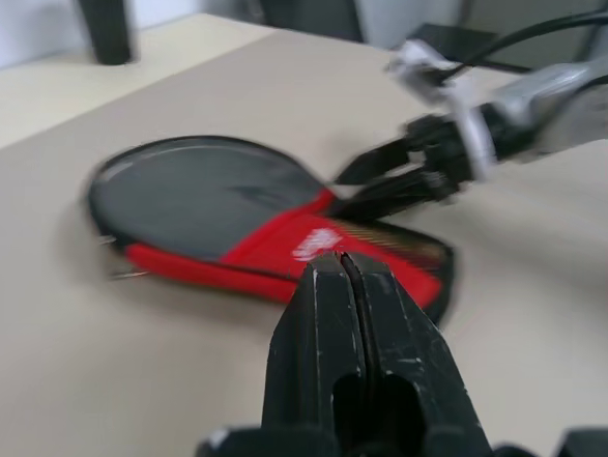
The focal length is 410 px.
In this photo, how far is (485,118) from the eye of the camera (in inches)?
11.44

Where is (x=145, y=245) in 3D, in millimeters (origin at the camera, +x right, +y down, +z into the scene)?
(-100, 10, 258)

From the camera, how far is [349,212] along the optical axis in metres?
0.315

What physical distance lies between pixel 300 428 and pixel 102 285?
0.868 feet

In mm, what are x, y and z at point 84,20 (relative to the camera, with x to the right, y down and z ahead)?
(-336, -319, 625)

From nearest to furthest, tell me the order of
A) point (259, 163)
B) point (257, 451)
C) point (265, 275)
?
point (257, 451), point (265, 275), point (259, 163)

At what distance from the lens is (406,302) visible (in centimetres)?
7.2

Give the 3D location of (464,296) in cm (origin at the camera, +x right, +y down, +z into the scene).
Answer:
(11.3, 4.8, 28.8)

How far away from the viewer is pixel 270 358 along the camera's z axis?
0.072 meters

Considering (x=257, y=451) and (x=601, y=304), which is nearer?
(x=257, y=451)

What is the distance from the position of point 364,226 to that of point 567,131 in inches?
6.06

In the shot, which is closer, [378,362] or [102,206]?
[378,362]

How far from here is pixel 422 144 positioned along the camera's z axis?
0.966 feet

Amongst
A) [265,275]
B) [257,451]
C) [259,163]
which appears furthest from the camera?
[259,163]

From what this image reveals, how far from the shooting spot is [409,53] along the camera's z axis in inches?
12.21

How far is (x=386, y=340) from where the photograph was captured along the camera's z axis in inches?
2.51

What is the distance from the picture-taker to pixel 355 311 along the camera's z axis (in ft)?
0.224

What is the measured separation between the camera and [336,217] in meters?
0.315

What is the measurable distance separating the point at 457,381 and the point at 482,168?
24.6 cm

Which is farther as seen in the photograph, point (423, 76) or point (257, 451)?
point (423, 76)

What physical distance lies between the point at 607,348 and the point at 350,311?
0.892 ft

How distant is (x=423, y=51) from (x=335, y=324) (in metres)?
0.300

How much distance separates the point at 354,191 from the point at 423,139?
7.4 cm
